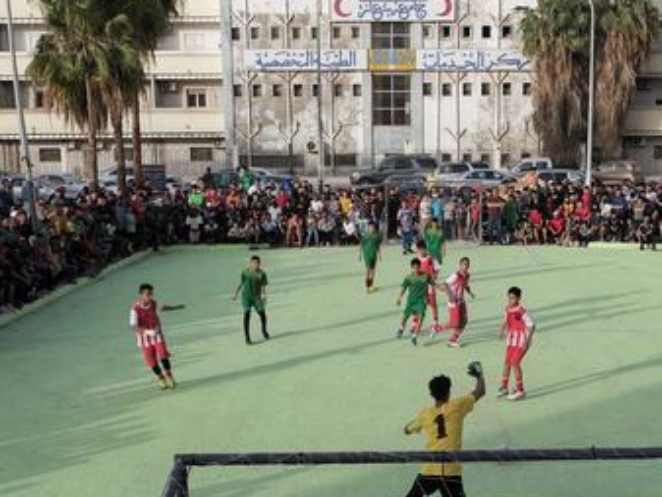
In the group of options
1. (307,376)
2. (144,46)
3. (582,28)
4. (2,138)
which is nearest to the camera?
(307,376)

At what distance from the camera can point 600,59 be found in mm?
57821

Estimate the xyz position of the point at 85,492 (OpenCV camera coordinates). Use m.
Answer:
(-2.60, 2.60, 11.30)

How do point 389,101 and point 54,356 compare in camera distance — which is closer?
point 54,356

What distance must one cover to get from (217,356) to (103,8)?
26155 millimetres

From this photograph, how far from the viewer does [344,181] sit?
192 ft

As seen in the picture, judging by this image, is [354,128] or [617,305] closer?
[617,305]

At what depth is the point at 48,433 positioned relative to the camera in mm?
13681

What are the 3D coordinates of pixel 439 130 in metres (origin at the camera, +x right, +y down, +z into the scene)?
(6.43, -6.92, 62.47)

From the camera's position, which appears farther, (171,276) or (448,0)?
(448,0)

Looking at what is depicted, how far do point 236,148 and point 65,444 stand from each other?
51.6 m

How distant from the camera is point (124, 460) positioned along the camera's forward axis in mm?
12382

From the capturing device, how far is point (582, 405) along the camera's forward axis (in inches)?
555

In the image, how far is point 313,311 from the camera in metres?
22.1

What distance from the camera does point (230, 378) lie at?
645 inches

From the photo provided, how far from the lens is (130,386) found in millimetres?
16137

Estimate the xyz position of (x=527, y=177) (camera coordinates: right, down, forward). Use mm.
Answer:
(8773, -3153, 46677)

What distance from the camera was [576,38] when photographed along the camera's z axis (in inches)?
2246

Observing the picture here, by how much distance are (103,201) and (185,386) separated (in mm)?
17158

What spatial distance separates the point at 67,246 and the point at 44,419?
45.3 feet

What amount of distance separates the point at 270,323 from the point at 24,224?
848 centimetres

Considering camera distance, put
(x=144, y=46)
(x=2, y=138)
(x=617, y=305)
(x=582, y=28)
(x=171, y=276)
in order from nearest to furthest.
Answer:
1. (x=617, y=305)
2. (x=171, y=276)
3. (x=144, y=46)
4. (x=582, y=28)
5. (x=2, y=138)

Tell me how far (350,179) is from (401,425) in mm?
42938
